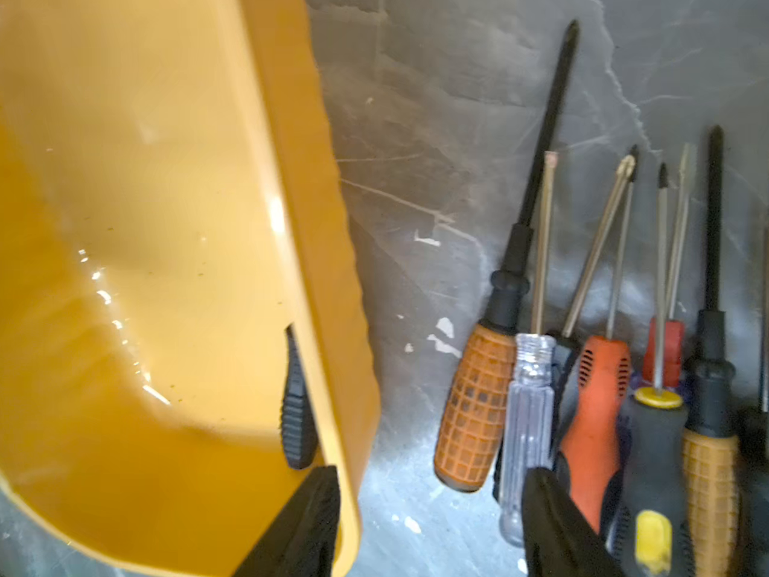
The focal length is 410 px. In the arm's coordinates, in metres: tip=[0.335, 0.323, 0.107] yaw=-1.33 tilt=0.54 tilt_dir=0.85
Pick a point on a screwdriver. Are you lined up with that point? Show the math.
Screwdriver: pixel (476, 402)
Spot straight below the gripper: (481, 385)
Error right in the image ≈ -0.001 m
Error up in the image ≈ -0.006 m
Image right, in the arm's axes = (cos(yaw), sin(yaw)) = (cos(-1.33), sin(-1.33)) = (0.238, -0.971)
Image up, in the arm's axes = (-sin(yaw), cos(yaw)) = (0.971, 0.238)
Move = error right × image right + error up × image up = -0.001 × (0.238, -0.971) + (-0.006) × (0.971, 0.238) = (-0.006, 0.000) m
Target = tip + move = (0.335, 0.323) + (-0.006, 0.000) = (0.329, 0.323) m
Length of the move = √((-0.006)² + 0.000²) = 0.006 m
Lined up (within 0.02 m)? 0.006 < 0.02, so yes
